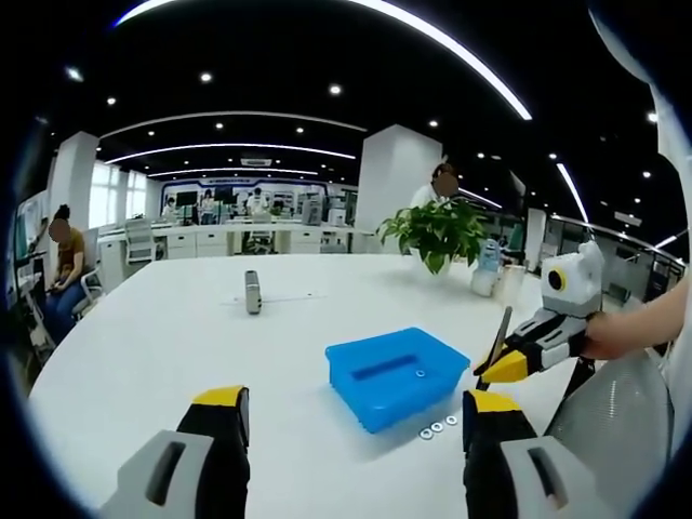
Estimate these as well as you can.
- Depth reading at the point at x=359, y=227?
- Approx. 360 centimetres
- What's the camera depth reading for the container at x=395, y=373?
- Approx. 32 centimetres
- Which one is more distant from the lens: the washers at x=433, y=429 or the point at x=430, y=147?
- The point at x=430, y=147
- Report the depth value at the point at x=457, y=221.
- Approx. 68 centimetres
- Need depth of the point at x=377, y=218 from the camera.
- Approx. 317 centimetres
